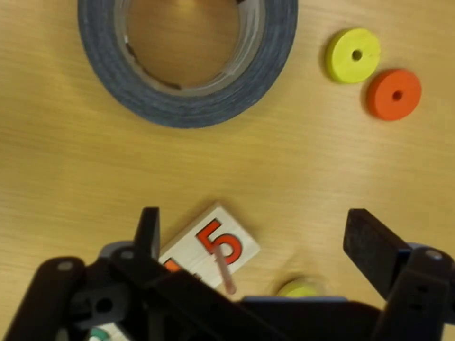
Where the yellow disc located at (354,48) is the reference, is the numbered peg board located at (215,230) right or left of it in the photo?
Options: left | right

left

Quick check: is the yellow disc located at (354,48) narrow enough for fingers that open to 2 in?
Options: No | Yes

Yes

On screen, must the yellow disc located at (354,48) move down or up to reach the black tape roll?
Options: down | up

down

